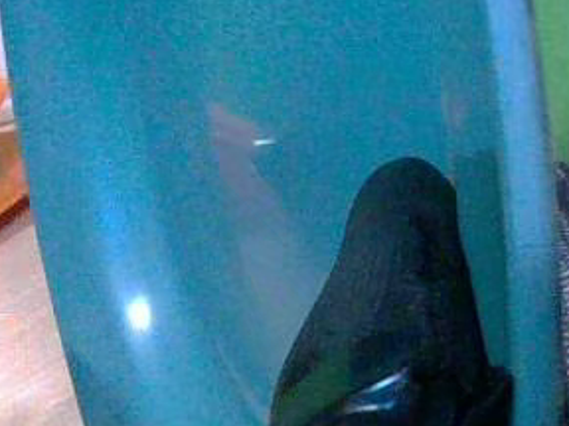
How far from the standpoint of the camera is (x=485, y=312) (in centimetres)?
6.7

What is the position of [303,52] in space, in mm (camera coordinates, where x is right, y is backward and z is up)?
(3, -122, 25)

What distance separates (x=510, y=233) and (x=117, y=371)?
6.79 inches

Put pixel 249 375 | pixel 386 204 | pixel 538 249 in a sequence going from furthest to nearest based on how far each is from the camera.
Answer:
1. pixel 249 375
2. pixel 386 204
3. pixel 538 249

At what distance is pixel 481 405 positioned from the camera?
61 mm

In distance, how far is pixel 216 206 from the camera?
181 millimetres

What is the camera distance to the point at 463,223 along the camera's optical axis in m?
0.073

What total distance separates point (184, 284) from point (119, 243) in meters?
0.022

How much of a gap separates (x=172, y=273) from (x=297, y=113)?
8.7cm

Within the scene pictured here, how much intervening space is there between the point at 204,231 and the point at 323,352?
12.5 cm

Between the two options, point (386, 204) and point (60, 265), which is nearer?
point (386, 204)

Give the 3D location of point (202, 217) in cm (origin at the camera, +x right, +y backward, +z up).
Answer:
(-1.8, -18.8, -0.1)

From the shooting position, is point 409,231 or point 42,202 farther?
point 42,202

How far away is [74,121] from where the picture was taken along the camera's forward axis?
0.683 ft

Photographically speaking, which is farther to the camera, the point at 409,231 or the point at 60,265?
the point at 60,265

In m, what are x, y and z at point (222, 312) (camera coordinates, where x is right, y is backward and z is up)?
(-0.014, -0.190, -0.022)

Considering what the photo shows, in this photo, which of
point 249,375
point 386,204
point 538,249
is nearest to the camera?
point 538,249

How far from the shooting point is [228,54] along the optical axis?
151 mm

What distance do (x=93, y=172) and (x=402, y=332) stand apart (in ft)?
0.525

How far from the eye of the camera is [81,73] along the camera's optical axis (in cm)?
20.3

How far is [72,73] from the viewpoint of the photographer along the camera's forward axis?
8.03 inches

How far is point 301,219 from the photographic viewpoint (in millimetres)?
141

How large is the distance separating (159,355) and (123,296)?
18 millimetres
